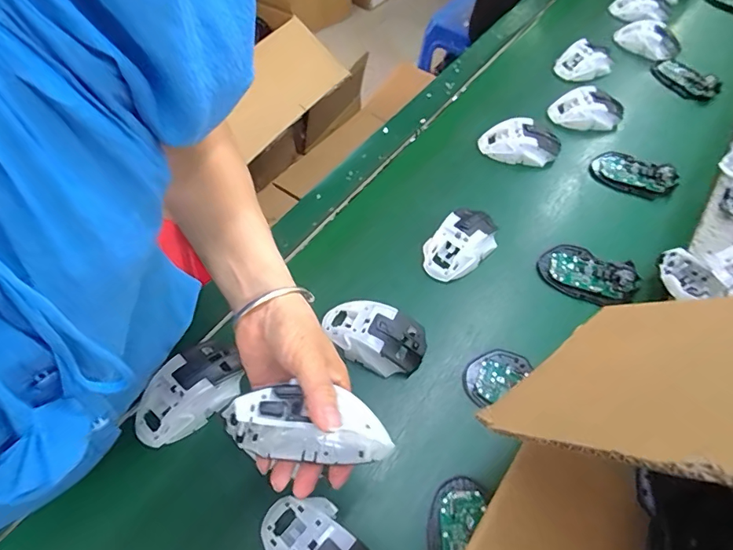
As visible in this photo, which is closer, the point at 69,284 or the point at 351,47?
the point at 69,284

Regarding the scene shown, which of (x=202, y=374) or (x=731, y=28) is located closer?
(x=202, y=374)

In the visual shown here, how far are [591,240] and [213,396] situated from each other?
486 mm

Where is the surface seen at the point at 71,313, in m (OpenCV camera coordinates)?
(-0.142, 0.019, 0.228)

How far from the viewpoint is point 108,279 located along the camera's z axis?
0.237 m

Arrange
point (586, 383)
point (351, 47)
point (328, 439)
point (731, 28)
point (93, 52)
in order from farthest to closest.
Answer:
point (351, 47)
point (731, 28)
point (586, 383)
point (328, 439)
point (93, 52)

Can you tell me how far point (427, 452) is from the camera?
44.8 centimetres

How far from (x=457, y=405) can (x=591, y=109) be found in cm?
50.3

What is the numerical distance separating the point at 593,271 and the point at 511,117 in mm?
276

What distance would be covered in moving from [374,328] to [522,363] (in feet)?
0.543

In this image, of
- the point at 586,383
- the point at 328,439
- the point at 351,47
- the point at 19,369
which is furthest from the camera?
the point at 351,47

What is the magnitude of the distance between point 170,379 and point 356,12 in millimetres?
2117

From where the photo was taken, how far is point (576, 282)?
542 mm

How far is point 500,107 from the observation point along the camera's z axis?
2.351ft

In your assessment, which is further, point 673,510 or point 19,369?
point 673,510

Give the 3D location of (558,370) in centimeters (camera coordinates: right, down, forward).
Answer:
(18.1, 9.0, 42.0)

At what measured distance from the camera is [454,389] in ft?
1.576

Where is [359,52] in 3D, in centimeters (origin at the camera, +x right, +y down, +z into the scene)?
(-2.9, -103.5, 214.3)

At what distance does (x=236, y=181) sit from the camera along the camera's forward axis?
38.0cm

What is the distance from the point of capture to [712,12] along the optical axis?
0.863m

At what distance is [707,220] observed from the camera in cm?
60.7

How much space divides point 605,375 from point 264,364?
0.955 ft

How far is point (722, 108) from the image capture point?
719 millimetres
